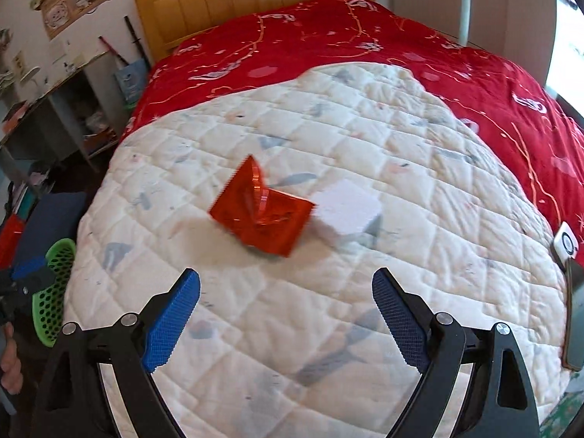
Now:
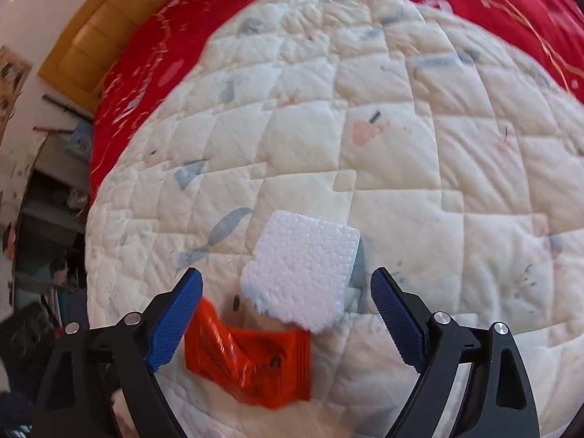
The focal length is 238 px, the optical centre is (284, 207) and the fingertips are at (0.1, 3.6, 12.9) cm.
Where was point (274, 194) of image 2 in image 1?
[335, 175]
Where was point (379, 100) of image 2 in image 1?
[409, 159]
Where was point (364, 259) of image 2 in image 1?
[380, 221]
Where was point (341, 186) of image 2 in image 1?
[376, 187]
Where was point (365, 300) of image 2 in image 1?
[376, 242]
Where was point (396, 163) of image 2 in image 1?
[409, 189]
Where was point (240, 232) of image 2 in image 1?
[305, 185]
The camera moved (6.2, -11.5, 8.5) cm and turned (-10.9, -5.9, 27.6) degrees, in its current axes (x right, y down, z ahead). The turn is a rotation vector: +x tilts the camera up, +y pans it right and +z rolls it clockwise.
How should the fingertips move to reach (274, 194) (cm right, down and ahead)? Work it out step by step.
In image 1: (335, 175)
Lens distortion: small
With the camera's turn undone = (335, 175) rotated by (10.9, 5.9, -27.6) degrees = (330, 99)
Disparity in y = 99 - 194 = -95 px
Pixels from centre = 99 - 207 = -108 px
Depth = (focal length * move down - pixels from centre * move ahead) / disparity = (238 * (-11.5) - (-108) * 8.5) / (-95) = (-2737 - (-918)) / (-95) = -1819 / (-95) = 19.1 cm
Right of the camera = (x - centre x) * depth / focal length = (274 - 284) * 19.1 / 238 = -0.8 cm
Down from the camera = (y - centre y) * depth / focal length = (194 - 207) * 19.1 / 238 = -1.0 cm
From the fingertips = (right, down, depth) - fingertips = (-0.8, -1.0, 19.1) - (0.1, 3.6, 12.9) = (-0.9, -4.6, 6.2) cm
If I closed now, would that point be between the fingertips? no
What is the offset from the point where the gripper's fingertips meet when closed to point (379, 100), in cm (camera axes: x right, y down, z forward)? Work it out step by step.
In image 1: (409, 159)
Lens distortion: too large to triangulate
Estimated depth ~ 17.8 cm
Right of the camera ~ 8.2 cm
Down from the camera ~ -9.1 cm
From the fingertips = (right, down, depth) - fingertips = (8.2, -9.1, 17.8) - (0.1, 3.6, 12.9) = (8.1, -12.7, 4.9) cm
If I closed now, would that point be between the fingertips? no
